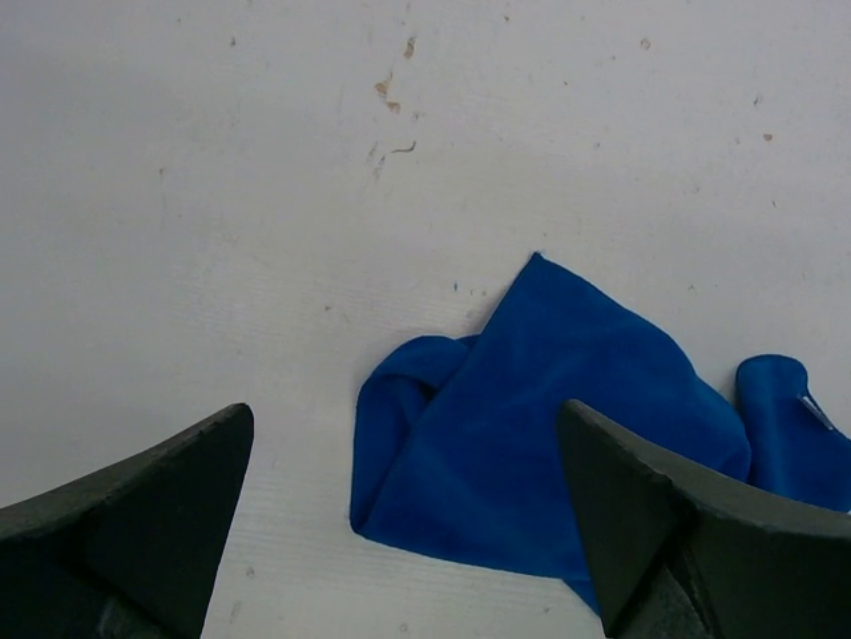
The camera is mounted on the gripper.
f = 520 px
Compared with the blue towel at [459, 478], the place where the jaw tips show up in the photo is higher.
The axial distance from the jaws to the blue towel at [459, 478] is 4.8 centimeters.
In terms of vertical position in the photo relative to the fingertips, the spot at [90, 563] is further down.
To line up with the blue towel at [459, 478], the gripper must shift right.
